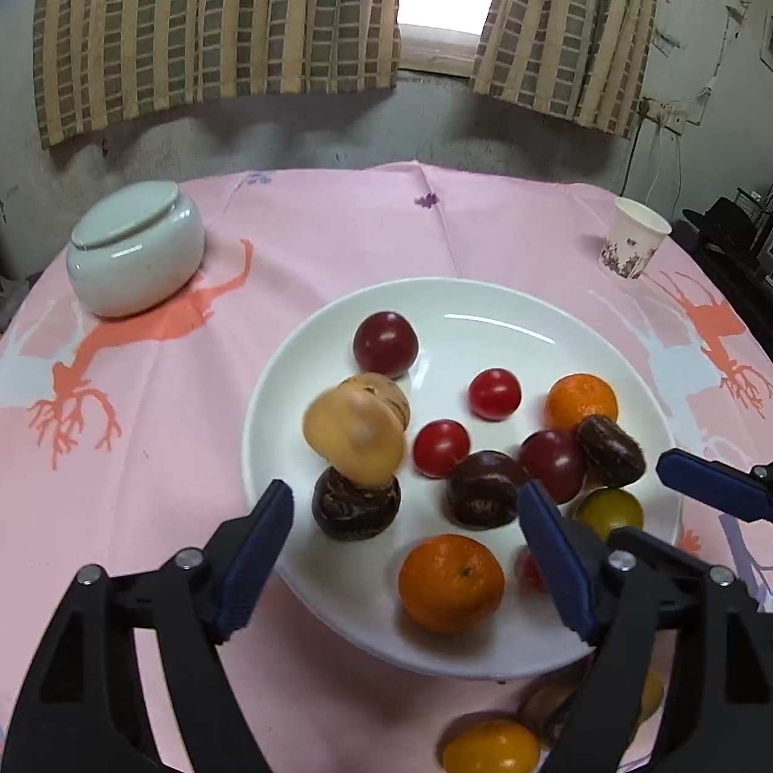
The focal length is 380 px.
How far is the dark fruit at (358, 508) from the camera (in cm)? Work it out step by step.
True size ≈ 3.9 cm
Opposite edges: (312, 501), (396, 514)
Apparent size = √((396 - 312)² + (514 - 501)²) = 85 px
Distance = focal length × true size / apparent size = 380 × 3.9 / 85 = 17.4 cm
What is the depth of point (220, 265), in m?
0.30
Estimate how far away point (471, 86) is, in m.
0.61
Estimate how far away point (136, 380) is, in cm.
21.7
